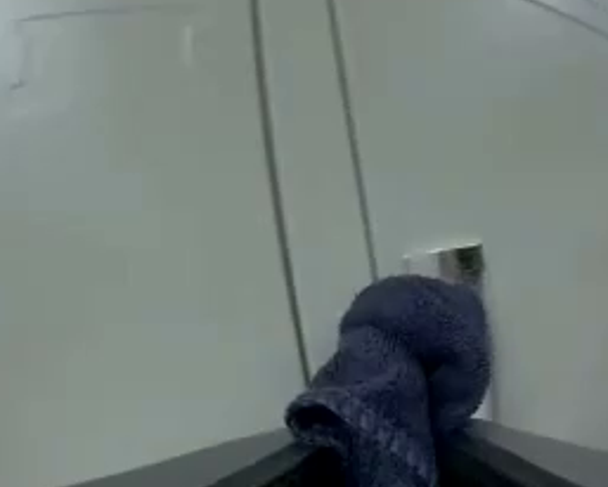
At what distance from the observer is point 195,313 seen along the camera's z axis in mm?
116

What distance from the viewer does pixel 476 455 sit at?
6.9cm

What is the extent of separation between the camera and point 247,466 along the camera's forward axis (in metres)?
0.068

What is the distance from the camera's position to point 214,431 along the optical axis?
11.5cm

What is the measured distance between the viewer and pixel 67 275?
10.7 cm

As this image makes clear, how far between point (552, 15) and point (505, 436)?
0.841 feet

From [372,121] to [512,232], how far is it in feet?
0.283

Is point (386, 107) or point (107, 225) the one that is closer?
point (107, 225)

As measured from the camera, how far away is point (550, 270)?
158mm

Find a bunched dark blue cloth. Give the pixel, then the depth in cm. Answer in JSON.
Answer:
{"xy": [405, 403], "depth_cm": 7.7}

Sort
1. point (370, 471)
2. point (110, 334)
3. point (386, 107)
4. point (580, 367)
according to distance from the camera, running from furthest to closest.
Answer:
point (580, 367)
point (386, 107)
point (110, 334)
point (370, 471)

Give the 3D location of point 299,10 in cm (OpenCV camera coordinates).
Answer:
(-0.5, -9.5, 13.3)

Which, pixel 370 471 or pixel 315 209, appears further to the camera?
pixel 315 209

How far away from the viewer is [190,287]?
0.117 meters

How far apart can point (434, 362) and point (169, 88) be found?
0.399ft

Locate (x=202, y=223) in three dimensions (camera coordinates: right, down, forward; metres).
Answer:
(-0.034, -0.007, 0.119)

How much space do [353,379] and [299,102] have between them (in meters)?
0.099

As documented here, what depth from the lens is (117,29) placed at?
0.377 feet
